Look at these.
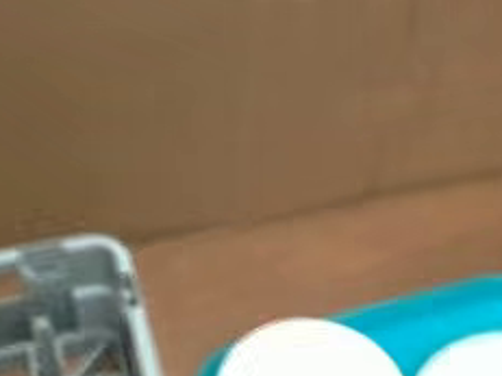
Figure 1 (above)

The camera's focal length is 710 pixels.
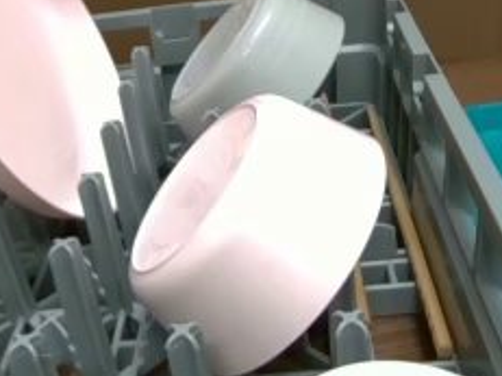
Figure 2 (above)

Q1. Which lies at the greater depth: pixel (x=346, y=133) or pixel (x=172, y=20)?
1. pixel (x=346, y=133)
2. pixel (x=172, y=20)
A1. 2.

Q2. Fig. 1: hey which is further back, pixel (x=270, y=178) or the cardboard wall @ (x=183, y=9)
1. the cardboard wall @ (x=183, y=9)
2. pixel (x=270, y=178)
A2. 2.

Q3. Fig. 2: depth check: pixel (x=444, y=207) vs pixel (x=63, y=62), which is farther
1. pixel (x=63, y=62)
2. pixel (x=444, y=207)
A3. 1.

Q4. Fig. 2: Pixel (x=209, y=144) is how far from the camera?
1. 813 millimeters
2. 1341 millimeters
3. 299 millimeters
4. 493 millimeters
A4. 3.

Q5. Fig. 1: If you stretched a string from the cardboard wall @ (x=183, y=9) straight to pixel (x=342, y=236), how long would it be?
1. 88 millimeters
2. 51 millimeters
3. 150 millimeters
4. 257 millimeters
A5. 4.

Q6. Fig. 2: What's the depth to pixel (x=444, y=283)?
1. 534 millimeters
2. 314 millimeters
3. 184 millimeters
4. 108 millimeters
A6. 2.

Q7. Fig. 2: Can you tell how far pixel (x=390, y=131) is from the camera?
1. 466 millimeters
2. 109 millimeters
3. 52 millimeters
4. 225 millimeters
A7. 1.

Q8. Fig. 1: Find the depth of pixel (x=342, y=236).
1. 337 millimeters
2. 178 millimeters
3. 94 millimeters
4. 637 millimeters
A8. 4.

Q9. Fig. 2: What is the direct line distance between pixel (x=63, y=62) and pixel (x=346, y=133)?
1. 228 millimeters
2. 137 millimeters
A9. 1.

